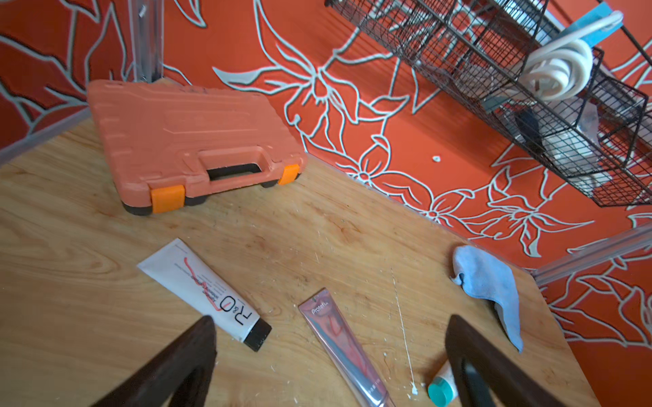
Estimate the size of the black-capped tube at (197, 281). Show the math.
True span ≈ 16.0 cm
Opposite edges: (156, 251), (268, 333)
Span in the image = √((268 - 156)² + (333 - 251)²) = 139 px
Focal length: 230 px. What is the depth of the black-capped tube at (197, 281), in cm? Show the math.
Depth = focal length × true span / span in the image = 230 × 16.0 / 139 = 26.5 cm
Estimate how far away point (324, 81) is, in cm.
45.5
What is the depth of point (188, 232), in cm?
30.3
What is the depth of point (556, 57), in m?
0.23
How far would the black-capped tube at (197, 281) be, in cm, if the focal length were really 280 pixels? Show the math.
Depth = focal length × true span / span in the image = 280 × 16.0 / 139 = 32.2 cm
